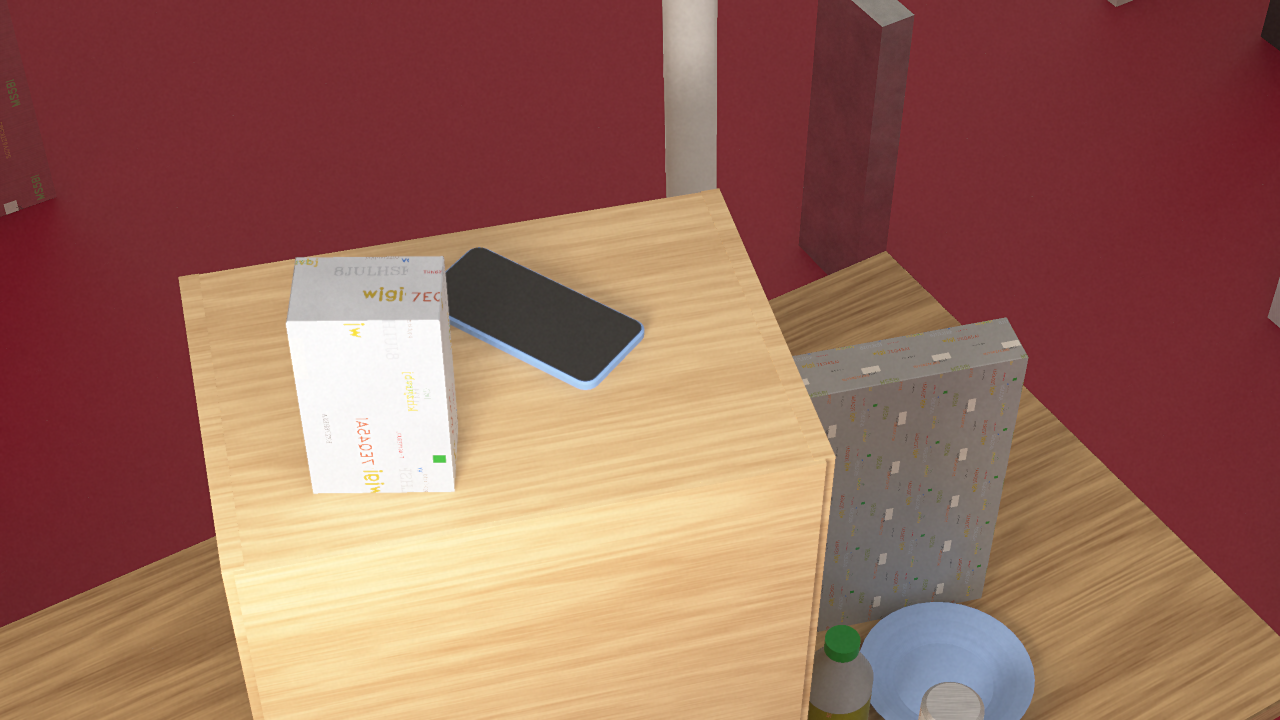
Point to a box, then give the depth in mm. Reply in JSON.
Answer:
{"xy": [914, 464], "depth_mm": 1813}

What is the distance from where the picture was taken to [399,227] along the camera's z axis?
367.7 cm

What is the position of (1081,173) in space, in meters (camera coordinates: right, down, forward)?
(0.807, -0.341, 3.792)

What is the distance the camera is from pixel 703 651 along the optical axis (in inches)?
60.45

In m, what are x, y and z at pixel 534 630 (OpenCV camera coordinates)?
(-0.075, 0.191, 1.466)

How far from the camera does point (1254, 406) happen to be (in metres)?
3.380

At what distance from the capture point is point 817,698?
1.768 metres

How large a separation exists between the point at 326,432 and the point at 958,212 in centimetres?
250.4

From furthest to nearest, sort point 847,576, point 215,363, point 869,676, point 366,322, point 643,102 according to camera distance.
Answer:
1. point 643,102
2. point 847,576
3. point 869,676
4. point 215,363
5. point 366,322

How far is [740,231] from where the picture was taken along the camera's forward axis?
3.675 m

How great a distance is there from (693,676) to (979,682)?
45.1 centimetres

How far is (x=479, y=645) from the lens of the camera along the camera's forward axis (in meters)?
1.463

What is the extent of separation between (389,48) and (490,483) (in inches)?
108.66

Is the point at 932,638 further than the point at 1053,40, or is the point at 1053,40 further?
the point at 1053,40

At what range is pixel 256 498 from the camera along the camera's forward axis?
139.2cm

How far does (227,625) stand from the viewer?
1.955 m

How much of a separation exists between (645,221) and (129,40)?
2.715 m

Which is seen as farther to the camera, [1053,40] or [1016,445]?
[1053,40]

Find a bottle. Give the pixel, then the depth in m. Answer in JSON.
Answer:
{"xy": [840, 678], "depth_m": 1.754}
